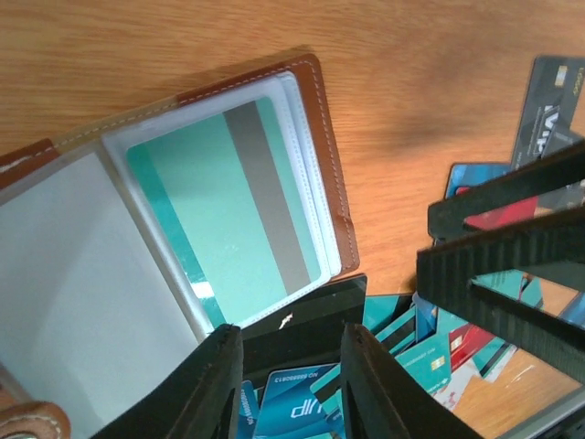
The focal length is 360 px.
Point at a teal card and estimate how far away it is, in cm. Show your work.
Pixel: (216, 177)
Edge pixels: (169, 242), (296, 186)
Apparent size = √((296 − 169)² + (242 − 186)²) = 139 px
True size ≈ 5.4 cm
Depth = focal length × true size / apparent size = 360 × 5.4 / 139 = 14.0 cm
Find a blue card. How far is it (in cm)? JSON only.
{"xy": [291, 412], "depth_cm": 20.5}
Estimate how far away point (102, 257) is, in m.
0.120
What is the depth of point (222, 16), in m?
0.122
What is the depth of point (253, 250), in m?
0.147
